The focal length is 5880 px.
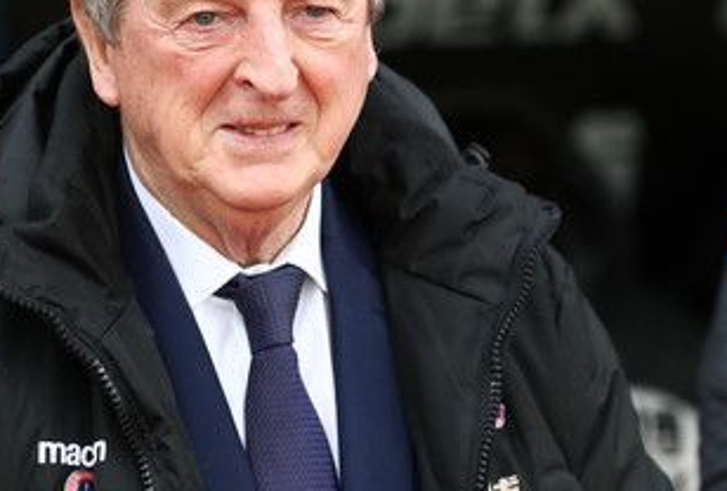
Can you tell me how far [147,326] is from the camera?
5.27 m

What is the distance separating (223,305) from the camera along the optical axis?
5505 mm

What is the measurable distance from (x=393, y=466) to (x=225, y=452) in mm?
197

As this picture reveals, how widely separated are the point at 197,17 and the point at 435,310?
492mm

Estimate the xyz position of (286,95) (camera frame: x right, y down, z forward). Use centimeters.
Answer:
(-7, -13, 519)

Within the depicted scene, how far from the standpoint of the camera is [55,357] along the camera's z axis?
207 inches

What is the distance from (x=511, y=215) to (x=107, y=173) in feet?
1.39

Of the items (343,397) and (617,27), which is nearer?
(343,397)

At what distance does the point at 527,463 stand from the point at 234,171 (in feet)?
1.49

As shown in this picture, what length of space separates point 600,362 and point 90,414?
0.69 m

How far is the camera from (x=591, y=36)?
9.59m

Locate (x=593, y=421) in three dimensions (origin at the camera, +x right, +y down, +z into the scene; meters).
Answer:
(0.22, 0.17, 5.64)

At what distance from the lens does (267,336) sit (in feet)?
18.0

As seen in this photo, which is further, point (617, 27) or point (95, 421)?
point (617, 27)

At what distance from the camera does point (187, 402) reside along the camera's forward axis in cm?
535

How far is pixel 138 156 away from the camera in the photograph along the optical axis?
548 centimetres

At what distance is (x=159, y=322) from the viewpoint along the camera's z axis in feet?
17.7

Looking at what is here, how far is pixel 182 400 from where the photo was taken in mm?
5355

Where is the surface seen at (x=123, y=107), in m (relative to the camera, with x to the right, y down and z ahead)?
(-0.22, -0.13, 5.37)

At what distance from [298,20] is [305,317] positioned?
1.47ft
